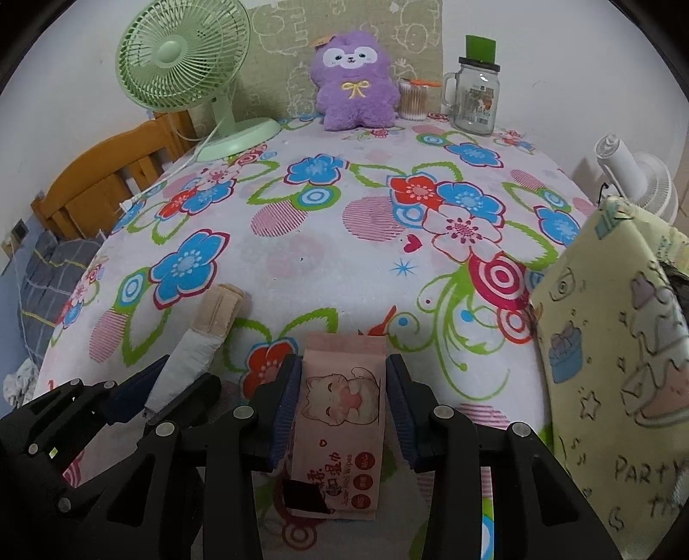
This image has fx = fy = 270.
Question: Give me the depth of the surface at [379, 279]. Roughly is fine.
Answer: 18 centimetres.

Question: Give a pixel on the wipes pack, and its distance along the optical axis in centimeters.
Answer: [340, 418], 11 centimetres

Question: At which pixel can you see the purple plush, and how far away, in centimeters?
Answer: [355, 82], 32 centimetres

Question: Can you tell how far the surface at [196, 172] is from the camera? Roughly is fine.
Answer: 34 centimetres.

